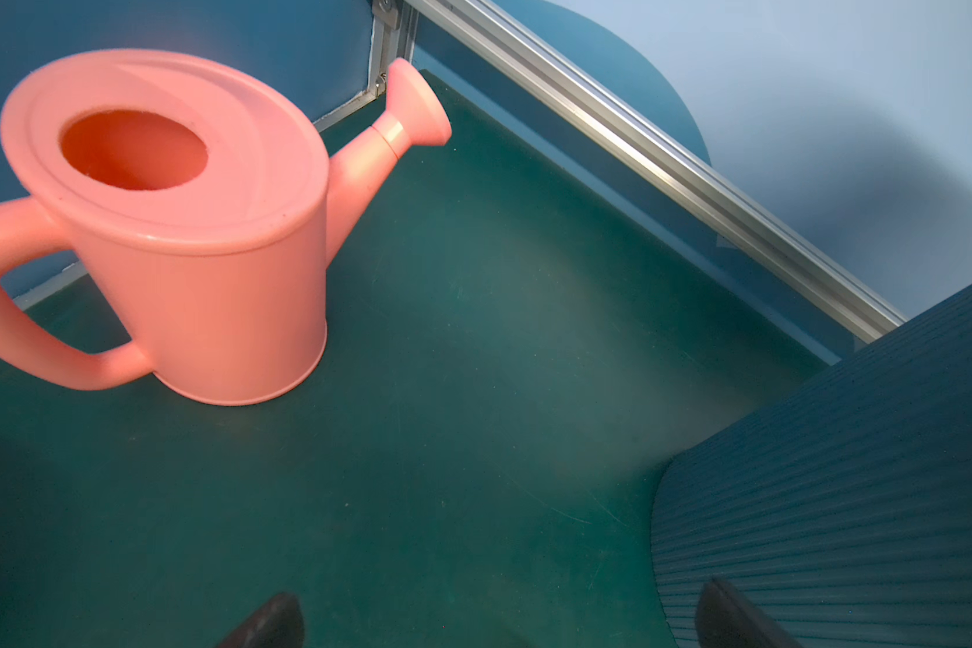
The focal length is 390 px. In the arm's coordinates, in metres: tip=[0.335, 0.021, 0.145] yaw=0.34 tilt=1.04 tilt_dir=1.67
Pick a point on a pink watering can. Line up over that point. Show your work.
Pink watering can: at (200, 248)
Where the gripper would land: (392, 619)
Offset right in the image ≈ -0.094 m
Offset up in the image ≈ 0.098 m
Image right, in the arm's axes = (cos(yaw), sin(yaw)) = (cos(0.34), sin(0.34)) = (0.943, 0.333)
Image up, in the arm's axes = (-sin(yaw), cos(yaw)) = (-0.333, 0.943)
Move = offset right × image right + offset up × image up = -0.094 × (0.943, 0.333) + 0.098 × (-0.333, 0.943) = (-0.121, 0.061) m
New position = tip + move = (0.335, 0.021) + (-0.121, 0.061) = (0.214, 0.082) m
Distance to move = √((-0.121)² + 0.061²) = 0.136 m
Lined up before the move (within 0.02 m)? 0.136 ≥ 0.02, so no
